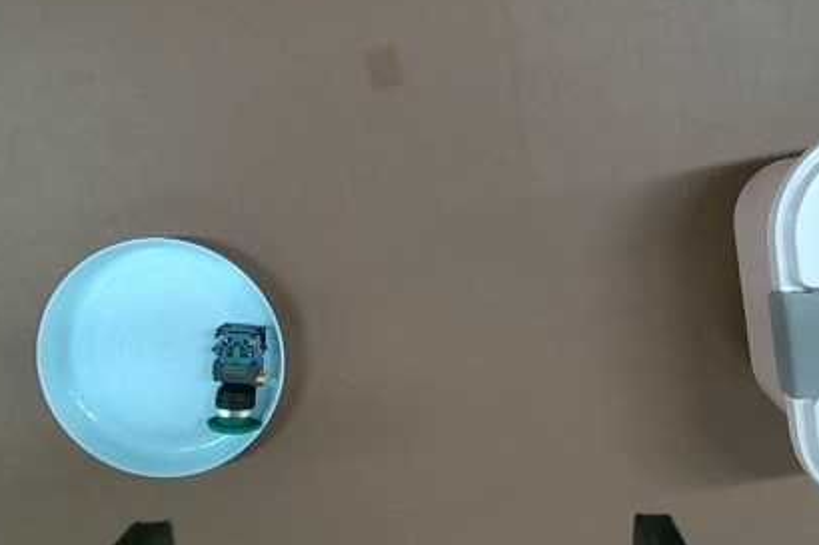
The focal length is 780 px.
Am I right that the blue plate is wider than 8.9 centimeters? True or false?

true

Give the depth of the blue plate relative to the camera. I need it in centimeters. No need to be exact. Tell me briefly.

The depth at the blue plate is 59 centimeters.

